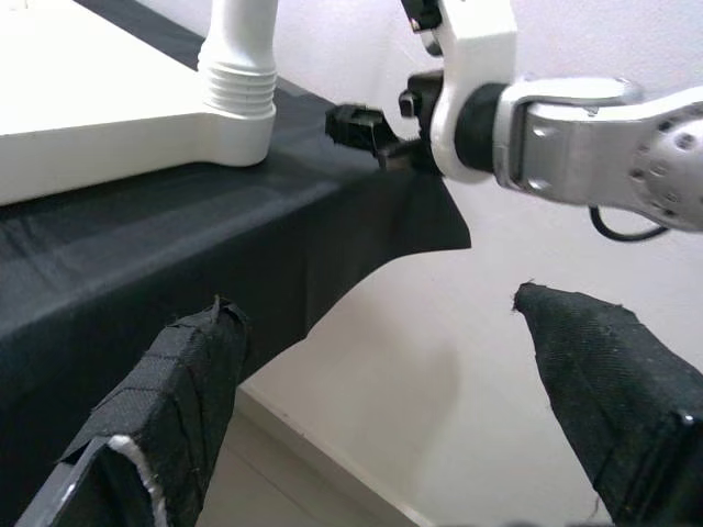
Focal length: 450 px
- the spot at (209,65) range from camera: 0.277 m
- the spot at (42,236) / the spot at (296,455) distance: 0.783 m
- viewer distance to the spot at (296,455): 0.891 m
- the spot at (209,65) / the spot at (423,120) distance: 0.138 m
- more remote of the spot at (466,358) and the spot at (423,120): the spot at (466,358)
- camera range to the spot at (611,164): 0.188 m
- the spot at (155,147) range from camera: 0.272 m
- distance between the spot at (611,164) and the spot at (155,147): 0.248 m
